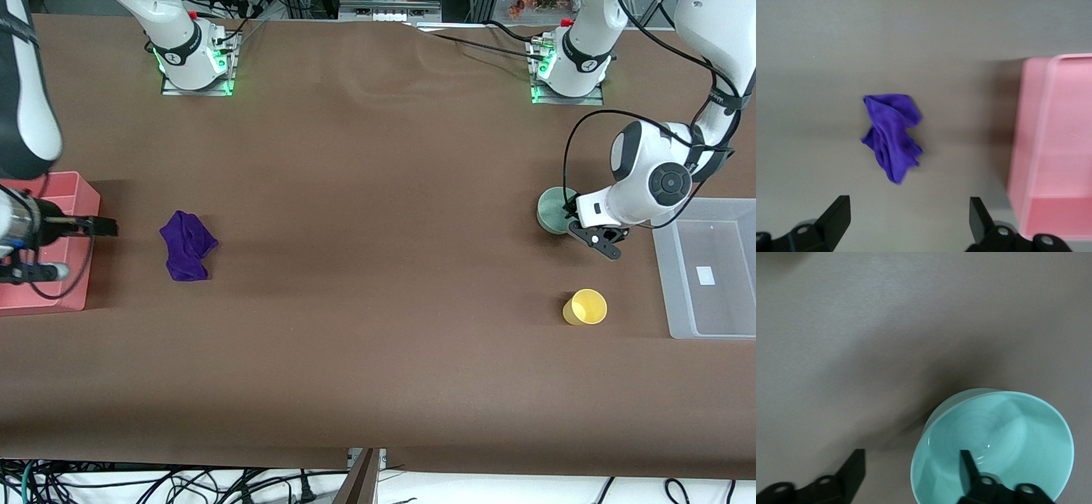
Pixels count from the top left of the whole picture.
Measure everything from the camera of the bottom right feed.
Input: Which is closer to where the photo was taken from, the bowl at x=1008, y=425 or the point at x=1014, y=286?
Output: The point at x=1014, y=286.
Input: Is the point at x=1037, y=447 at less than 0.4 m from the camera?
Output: Yes.
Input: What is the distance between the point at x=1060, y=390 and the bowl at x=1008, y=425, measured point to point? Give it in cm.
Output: 5.6 cm.
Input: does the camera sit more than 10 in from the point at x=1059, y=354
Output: No.
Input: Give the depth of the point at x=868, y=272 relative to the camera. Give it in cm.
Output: 14.1 cm.
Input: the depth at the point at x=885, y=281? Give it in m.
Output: 0.144 m.
